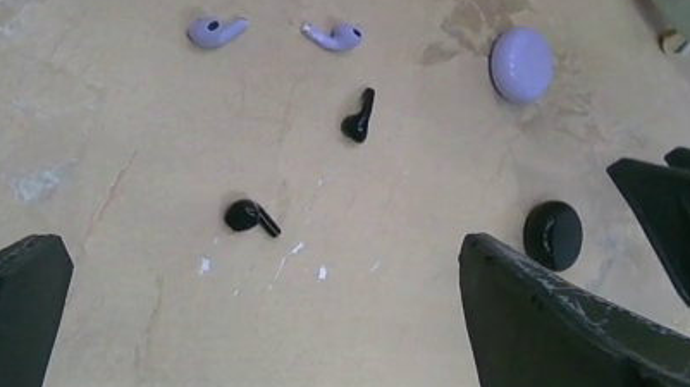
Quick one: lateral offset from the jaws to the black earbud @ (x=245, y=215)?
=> 1.5cm to the left
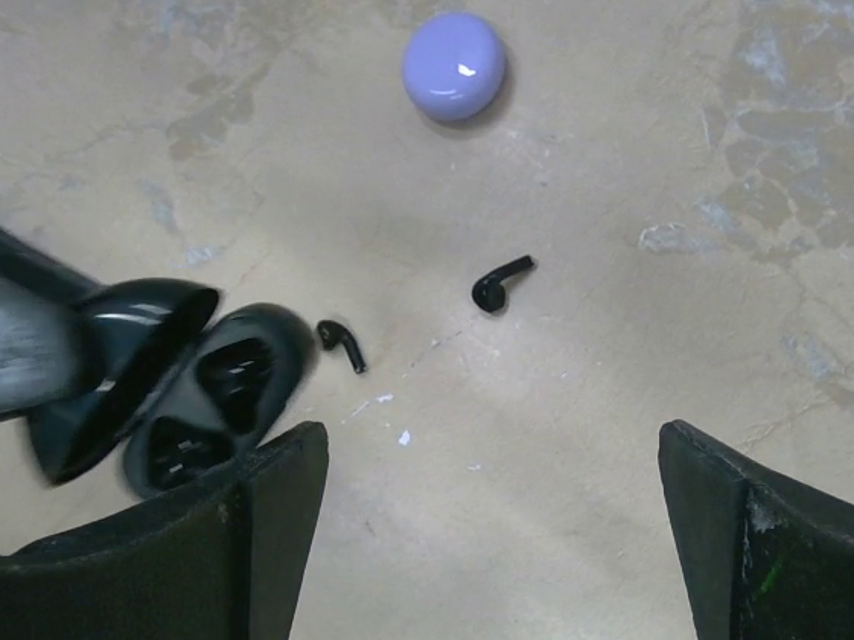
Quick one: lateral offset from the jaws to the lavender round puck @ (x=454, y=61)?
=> 1.8cm to the left
